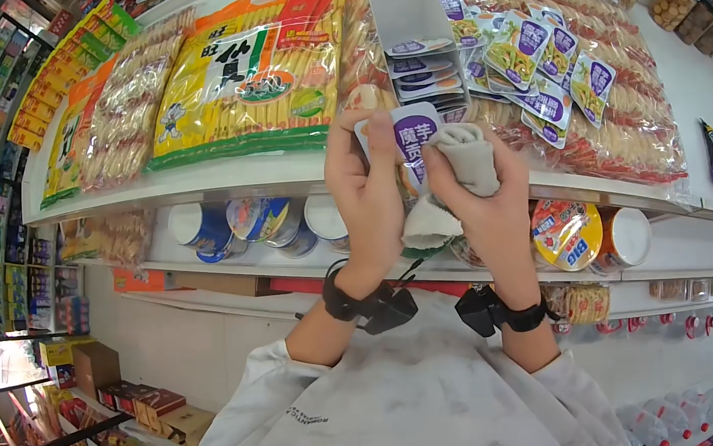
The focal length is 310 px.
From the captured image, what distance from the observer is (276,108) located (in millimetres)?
448

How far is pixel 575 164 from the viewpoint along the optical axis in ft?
1.136

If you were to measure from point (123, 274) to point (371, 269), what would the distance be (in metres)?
1.340

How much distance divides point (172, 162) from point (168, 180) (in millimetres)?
31

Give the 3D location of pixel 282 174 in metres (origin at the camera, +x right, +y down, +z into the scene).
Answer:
(-0.108, -0.071, 0.439)

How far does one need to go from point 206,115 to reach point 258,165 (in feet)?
0.484

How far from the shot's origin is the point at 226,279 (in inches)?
35.54

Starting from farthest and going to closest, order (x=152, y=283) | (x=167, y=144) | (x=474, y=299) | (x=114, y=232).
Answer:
(x=152, y=283) > (x=114, y=232) > (x=167, y=144) > (x=474, y=299)

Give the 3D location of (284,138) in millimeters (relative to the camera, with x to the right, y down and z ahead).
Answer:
(-108, -125, 439)

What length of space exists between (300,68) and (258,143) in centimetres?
14.0

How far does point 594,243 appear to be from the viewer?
426mm

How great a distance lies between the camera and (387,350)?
373 mm

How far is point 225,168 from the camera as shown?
45.1 cm

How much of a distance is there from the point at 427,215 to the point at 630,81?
1.527ft

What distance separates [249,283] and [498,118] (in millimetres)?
785

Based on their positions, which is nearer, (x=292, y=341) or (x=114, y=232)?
(x=292, y=341)

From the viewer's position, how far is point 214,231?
2.097 feet

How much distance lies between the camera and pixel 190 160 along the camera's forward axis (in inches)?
18.21

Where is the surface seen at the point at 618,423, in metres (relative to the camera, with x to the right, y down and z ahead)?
(0.260, 0.199, 0.177)

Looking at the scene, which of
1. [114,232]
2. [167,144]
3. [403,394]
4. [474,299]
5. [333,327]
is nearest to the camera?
[403,394]

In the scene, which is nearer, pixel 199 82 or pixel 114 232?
pixel 199 82

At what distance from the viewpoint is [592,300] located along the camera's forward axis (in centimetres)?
80.9

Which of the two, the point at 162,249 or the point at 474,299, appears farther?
the point at 162,249
